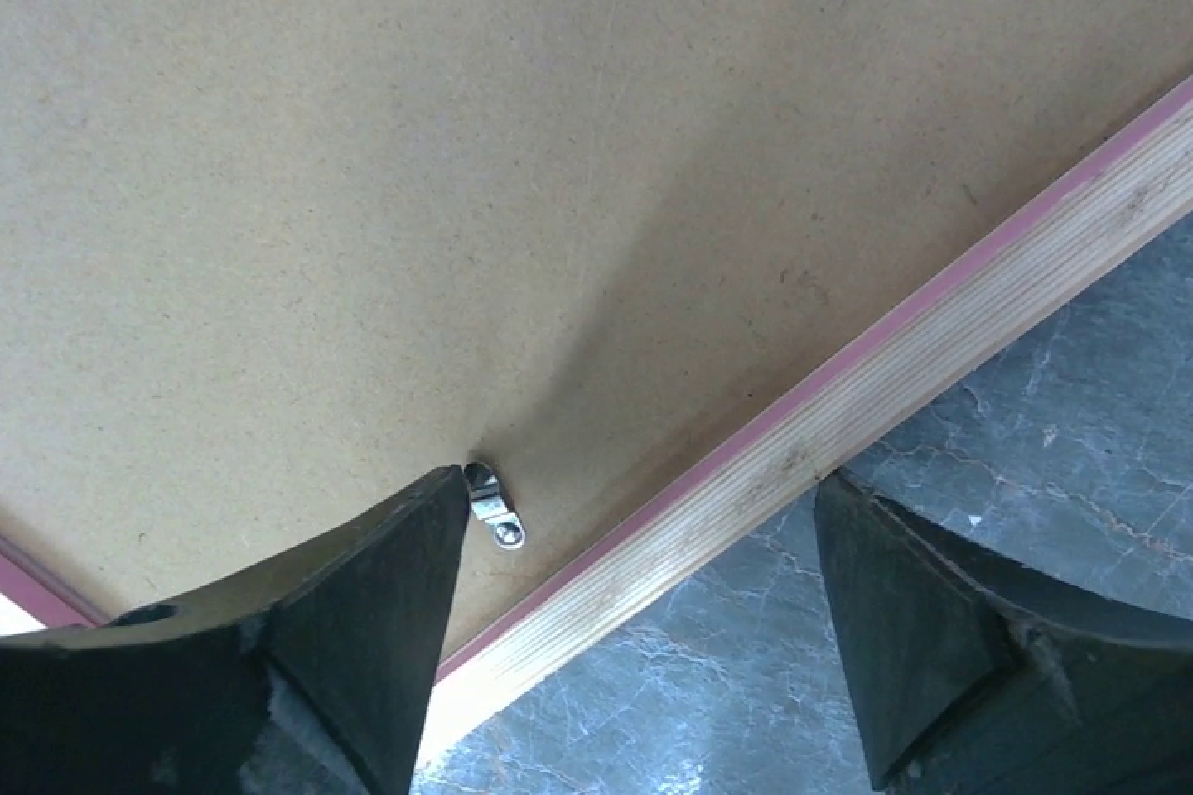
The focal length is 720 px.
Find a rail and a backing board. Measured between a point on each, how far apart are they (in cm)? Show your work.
Rail: at (975, 317), depth ≈ 12.7 cm
Backing board: at (362, 217), depth ≈ 14.0 cm
Gap in the image plane ≈ 11.6 cm
Depth gap = 14.0 − 12.7 = 1.3 cm
Distance = √(gap in the image plane² + depth gap²) = √(11.6² + 1.3²) = 11.7 cm
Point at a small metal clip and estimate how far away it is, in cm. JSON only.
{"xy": [496, 505], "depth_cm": 16.1}
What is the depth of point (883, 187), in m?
0.131
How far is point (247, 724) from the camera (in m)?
0.068
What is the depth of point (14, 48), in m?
0.137
